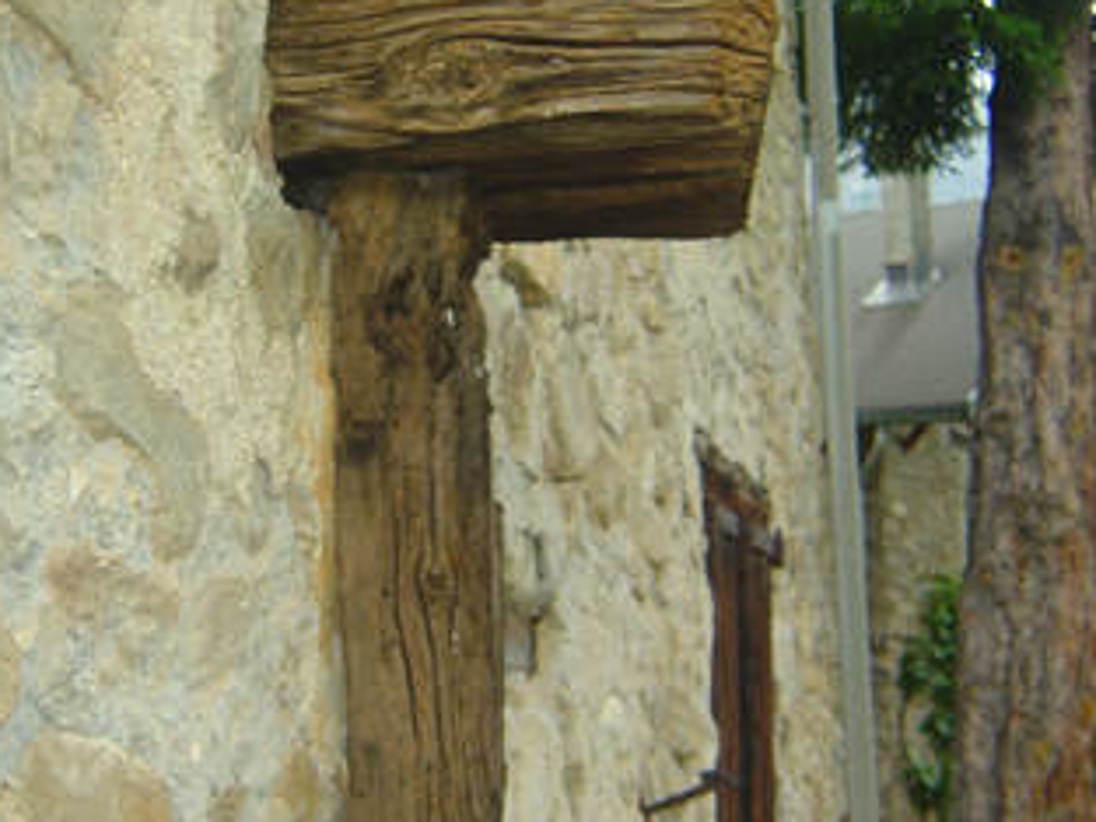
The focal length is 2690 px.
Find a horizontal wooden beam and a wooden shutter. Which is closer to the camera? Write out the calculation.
Horizontal wooden beam: pixel (530, 78), depth ~ 197.6 cm
Wooden shutter: pixel (747, 806), depth ~ 413.7 cm
Comparison: 197.6 < 413.7
Closer to the camera: horizontal wooden beam
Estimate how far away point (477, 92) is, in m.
1.98
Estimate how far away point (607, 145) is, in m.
2.00
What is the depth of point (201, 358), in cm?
194.5
